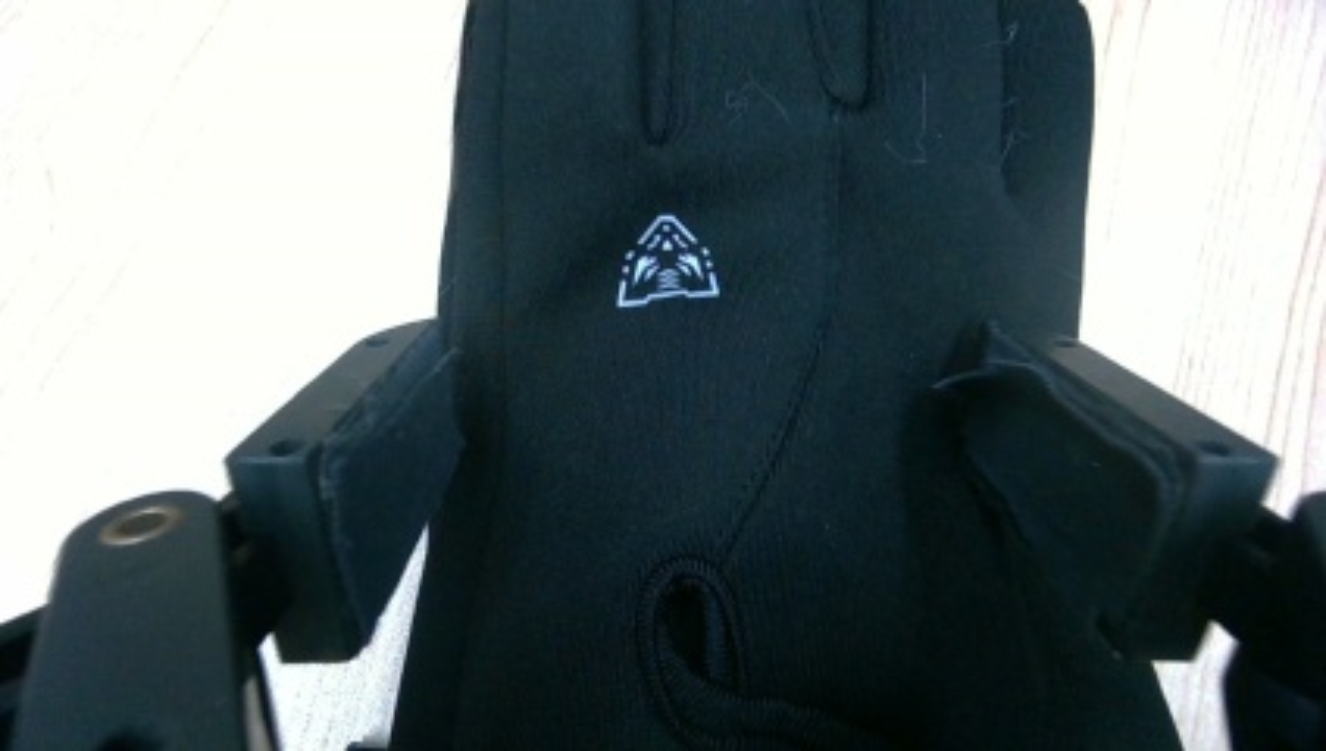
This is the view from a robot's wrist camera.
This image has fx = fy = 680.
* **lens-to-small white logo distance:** 100 mm
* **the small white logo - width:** 12 mm
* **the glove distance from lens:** 104 mm
